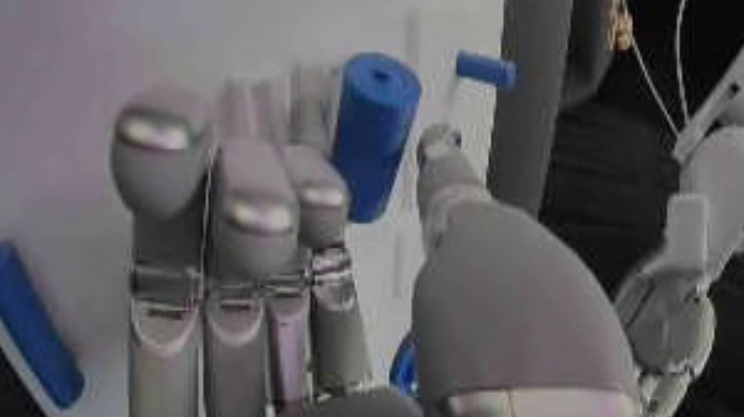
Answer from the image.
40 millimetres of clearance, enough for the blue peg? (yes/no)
yes
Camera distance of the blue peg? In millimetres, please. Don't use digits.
one hundred thirty-five millimetres
